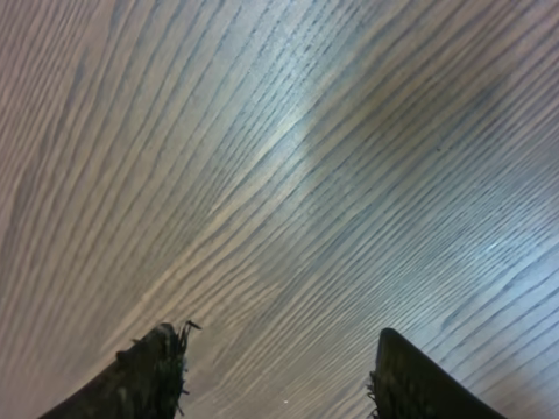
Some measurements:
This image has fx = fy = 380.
More than 50 centimetres between the camera and the point at x=359, y=249?
nope
More than 47 centimetres between the camera and the point at x=376, y=340?
nope
More than 50 centimetres between the camera and the point at x=131, y=120?
nope
More than 47 centimetres between the camera and the point at x=468, y=293?
nope
